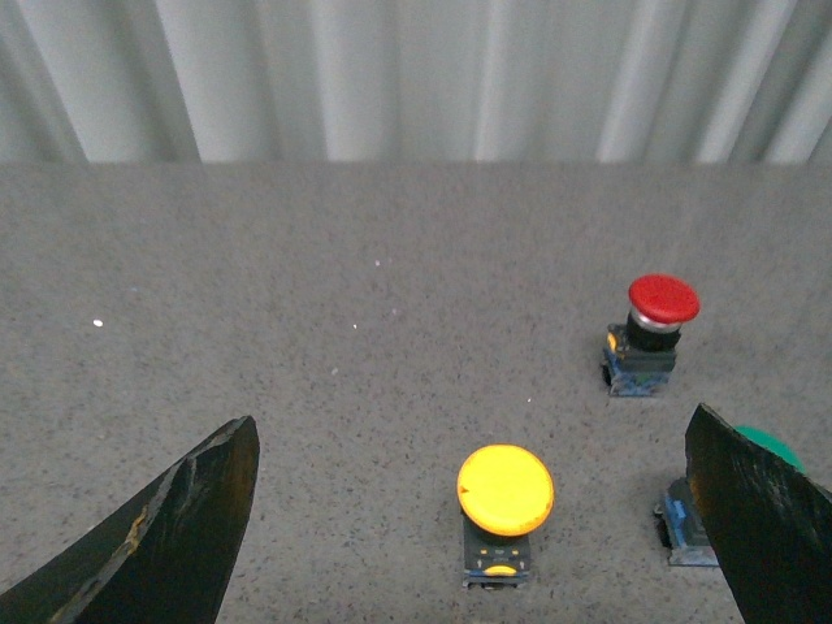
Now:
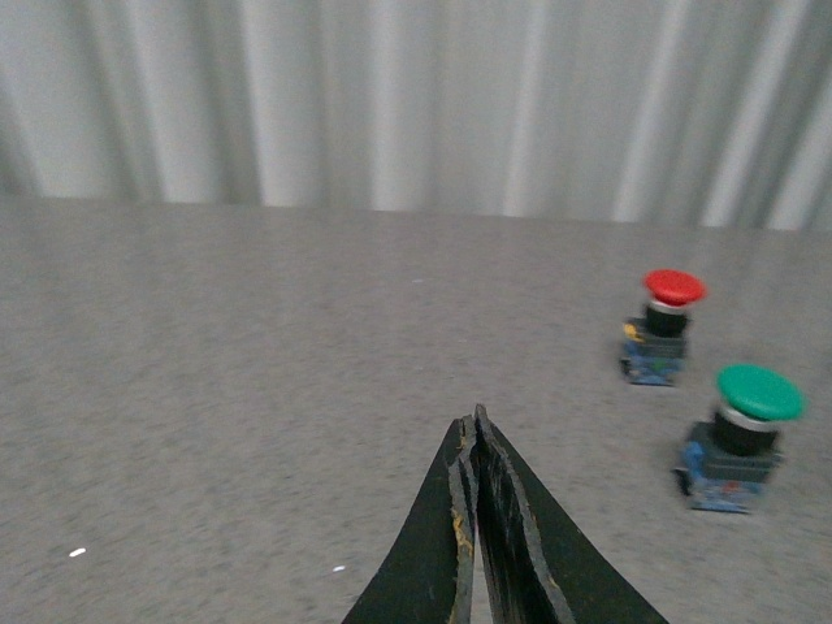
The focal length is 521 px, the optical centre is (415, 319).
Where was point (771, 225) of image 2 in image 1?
[774, 157]
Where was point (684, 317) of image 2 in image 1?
[671, 335]
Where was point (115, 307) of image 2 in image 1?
[33, 323]
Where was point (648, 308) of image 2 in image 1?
[632, 321]
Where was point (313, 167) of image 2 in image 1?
[255, 114]
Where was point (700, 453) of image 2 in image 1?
[680, 514]
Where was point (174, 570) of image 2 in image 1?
out of view
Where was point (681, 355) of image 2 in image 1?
[668, 369]
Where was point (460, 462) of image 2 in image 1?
on the gripper
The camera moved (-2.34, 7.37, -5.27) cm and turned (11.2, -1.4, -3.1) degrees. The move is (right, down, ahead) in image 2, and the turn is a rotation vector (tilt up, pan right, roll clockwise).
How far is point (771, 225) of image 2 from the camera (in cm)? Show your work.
Match in image 1: (774, 157)
Lens distortion: small
Corrected for the turn = (774, 157) rotated by (-11.2, 1.4, 3.1) degrees = (785, 281)
Shift in y = 281 - 225 = 56 px
Pixels from centre = 281 - 319 = -38 px
Depth = (focal length * move down - pixels from centre * move ahead) / shift = (521 * 7.37 - (-38) * (-5.27)) / 56 = (3839.77 - 200.26) / 56 = 3639.51 / 56 = 65.0 cm
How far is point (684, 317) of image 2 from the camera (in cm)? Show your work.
Match in image 1: (671, 335)
Lens distortion: small
Corrected for the turn = (671, 335) rotated by (-11.2, 1.4, 3.1) degrees = (691, 455)
Shift in y = 455 - 317 = 138 px
Pixels from centre = 455 - 319 = 136 px
Depth = (focal length * move down - pixels from centre * move ahead) / shift = (521 * 7.37 - 136 * (-5.27)) / 138 = (3839.77 - (-716.72)) / 138 = 4556.49 / 138 = 33.0 cm
